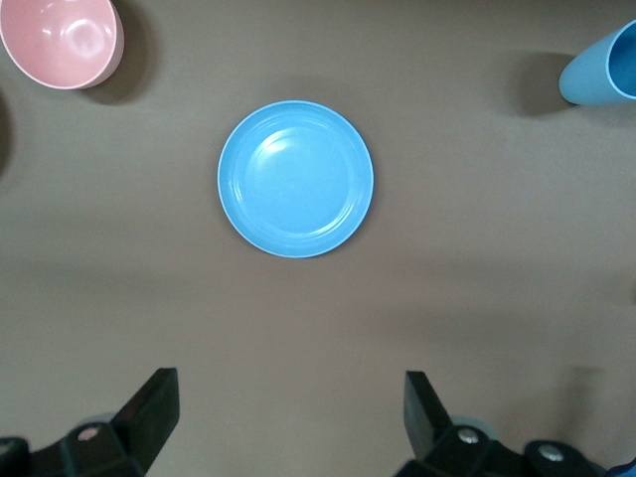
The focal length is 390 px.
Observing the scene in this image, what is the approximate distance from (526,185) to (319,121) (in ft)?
0.935

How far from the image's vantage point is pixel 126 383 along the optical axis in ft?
1.895

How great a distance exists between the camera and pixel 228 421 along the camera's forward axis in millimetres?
583

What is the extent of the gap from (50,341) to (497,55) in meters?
0.740

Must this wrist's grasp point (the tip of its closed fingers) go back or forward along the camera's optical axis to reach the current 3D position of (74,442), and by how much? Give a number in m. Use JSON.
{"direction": "back", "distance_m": 0.063}

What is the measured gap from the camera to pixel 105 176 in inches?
20.56

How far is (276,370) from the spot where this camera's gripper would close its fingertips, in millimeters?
425

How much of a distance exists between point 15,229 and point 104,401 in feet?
0.940

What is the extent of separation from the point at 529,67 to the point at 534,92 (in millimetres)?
32

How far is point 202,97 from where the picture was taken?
1.640 ft

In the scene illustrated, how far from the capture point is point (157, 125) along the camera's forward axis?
508 mm

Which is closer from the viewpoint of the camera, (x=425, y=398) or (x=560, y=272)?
(x=425, y=398)

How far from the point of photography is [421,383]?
13.4 cm

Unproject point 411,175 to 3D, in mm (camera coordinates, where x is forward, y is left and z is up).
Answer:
(508, -121, 86)

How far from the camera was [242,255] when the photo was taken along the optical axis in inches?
21.10

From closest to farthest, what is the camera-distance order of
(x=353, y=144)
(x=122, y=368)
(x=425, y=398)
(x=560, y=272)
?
(x=425, y=398) → (x=353, y=144) → (x=560, y=272) → (x=122, y=368)

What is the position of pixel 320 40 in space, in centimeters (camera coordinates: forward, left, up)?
(48.2, 0.0, 25.2)

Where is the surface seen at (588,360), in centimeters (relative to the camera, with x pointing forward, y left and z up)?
(54.6, -38.5, -17.3)

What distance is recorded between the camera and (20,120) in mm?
513

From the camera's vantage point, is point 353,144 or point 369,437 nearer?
point 353,144

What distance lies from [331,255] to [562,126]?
344 millimetres

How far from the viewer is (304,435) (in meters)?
0.583

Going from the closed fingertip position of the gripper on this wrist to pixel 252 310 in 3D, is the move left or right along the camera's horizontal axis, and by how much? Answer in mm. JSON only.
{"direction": "left", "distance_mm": 86}

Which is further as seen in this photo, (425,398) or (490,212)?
(490,212)

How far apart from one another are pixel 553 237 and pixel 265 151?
402 millimetres

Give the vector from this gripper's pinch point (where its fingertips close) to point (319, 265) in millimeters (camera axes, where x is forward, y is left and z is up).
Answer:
(371, -9, 24)

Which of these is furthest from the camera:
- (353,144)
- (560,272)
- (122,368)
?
(122,368)
